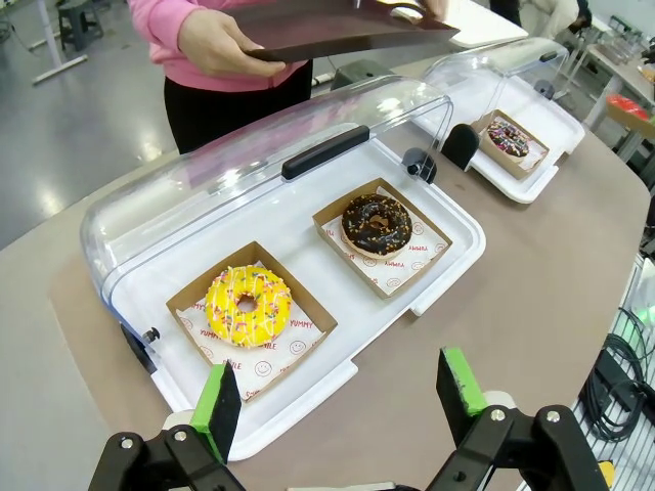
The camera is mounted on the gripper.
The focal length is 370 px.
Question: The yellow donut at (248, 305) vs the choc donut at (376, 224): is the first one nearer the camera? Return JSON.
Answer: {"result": true}

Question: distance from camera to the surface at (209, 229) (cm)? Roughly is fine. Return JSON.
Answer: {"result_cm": 47}

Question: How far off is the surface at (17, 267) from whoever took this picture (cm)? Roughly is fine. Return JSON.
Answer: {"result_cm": 42}

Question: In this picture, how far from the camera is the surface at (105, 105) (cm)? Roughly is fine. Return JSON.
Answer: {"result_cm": 195}

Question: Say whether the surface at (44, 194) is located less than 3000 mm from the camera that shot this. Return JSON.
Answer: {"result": true}

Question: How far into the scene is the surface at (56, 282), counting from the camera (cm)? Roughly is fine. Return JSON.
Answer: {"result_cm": 41}

